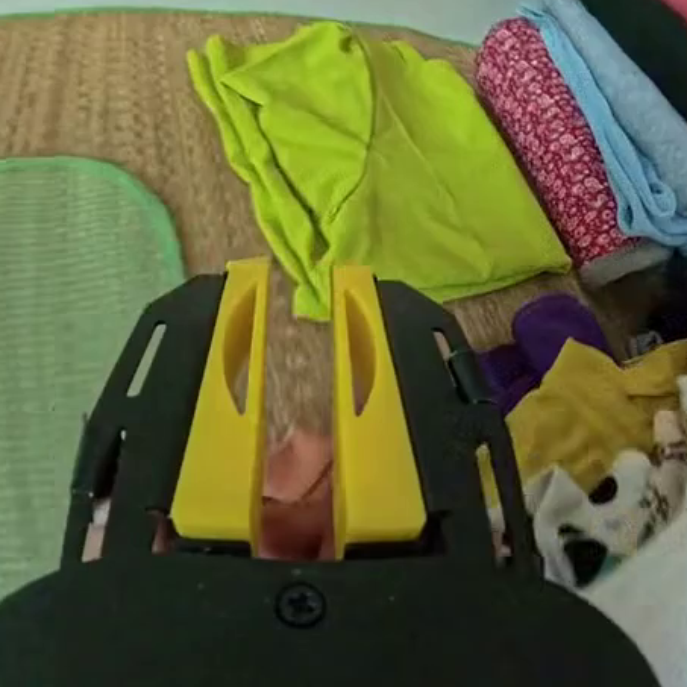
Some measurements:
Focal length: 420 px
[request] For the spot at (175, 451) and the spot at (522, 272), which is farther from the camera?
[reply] spot at (522, 272)
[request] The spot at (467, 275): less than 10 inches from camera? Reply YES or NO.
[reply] NO
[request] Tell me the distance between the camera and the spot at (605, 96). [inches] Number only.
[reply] 17.7
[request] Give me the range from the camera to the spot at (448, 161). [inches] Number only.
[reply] 19.6
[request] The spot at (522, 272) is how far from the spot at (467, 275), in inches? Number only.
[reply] 3.3
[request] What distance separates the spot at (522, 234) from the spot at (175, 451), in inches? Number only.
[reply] 20.1
